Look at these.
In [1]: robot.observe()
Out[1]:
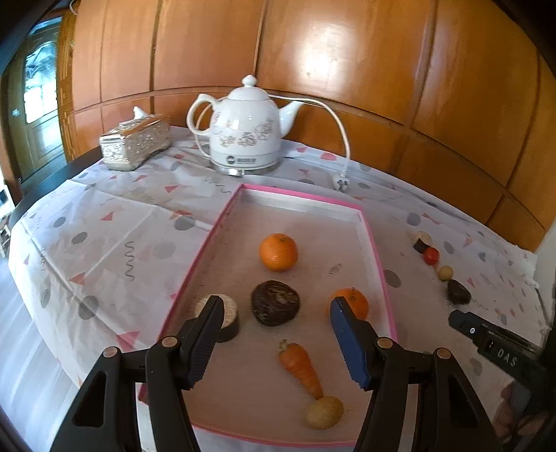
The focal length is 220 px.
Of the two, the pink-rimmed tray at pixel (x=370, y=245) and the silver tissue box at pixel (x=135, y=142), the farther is the silver tissue box.
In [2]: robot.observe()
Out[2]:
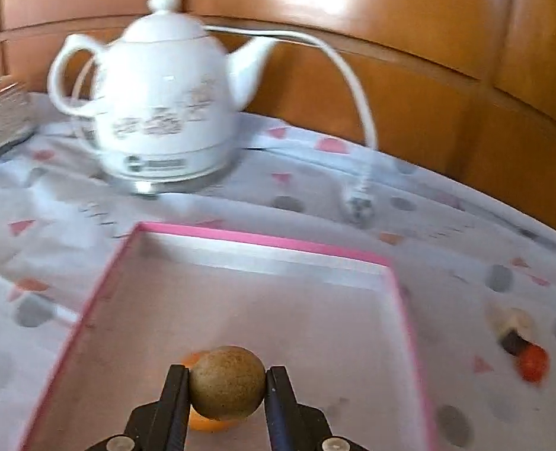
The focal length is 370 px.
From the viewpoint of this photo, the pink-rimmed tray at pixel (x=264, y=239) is 25.8 cm away.
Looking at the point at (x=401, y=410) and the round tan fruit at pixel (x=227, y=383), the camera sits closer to the round tan fruit at pixel (x=227, y=383).
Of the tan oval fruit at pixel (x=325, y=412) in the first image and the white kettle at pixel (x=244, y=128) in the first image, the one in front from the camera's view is the tan oval fruit.
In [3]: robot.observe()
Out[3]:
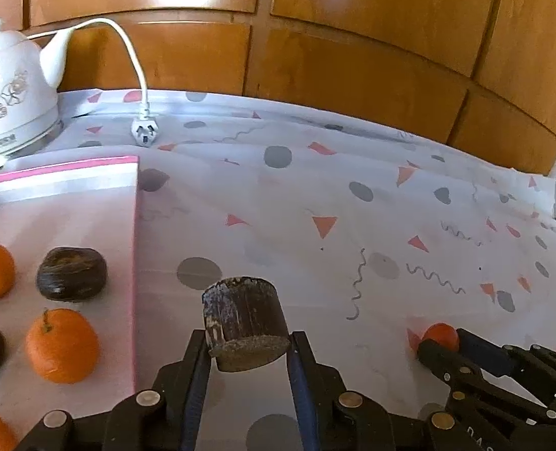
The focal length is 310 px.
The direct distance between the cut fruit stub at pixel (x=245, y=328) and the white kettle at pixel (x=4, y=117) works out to 37.9 cm.
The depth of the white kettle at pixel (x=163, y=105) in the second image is 29.7 cm.
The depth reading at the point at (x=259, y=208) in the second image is 31.3 cm.
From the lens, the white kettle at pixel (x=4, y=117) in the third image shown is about 24.5 cm away.
